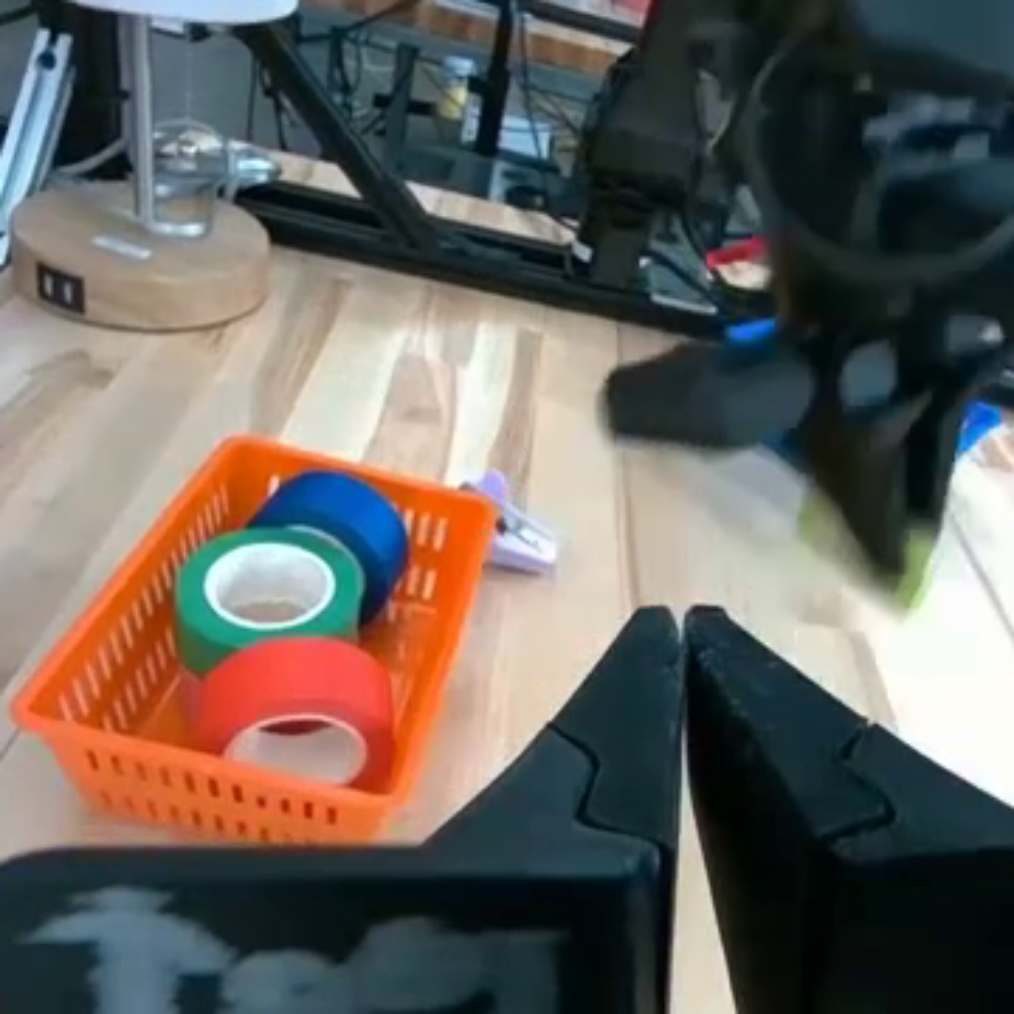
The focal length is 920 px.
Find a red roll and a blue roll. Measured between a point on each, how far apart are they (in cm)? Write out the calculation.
Red roll: at (294, 699), depth ≈ 26.8 cm
Blue roll: at (319, 502), depth ≈ 34.7 cm
Difference across the image ≈ 6.0 cm
Depth difference = 34.7 - 26.8 = 7.9 cm
Straight-line distance = sqrt(difference across the image^2 + depth difference^2) = sqrt(6.0^2 + 7.9^2) = 9.9 cm
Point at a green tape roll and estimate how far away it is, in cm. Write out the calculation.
Pixel: (268, 581)
Edges: (178, 613), (358, 569)
Apparent size = sqrt((358 - 178)^2 + (613 - 569)^2) = 185 px
Actual size ≈ 6.1 cm
Distance from the camera = focal length * actual size / apparent size = 920 * 6.1 / 185 = 30.3 cm
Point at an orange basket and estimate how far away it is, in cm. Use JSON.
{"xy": [99, 705], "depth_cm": 28.7}
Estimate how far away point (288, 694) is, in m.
0.269
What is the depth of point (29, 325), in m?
0.487
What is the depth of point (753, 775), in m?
0.077
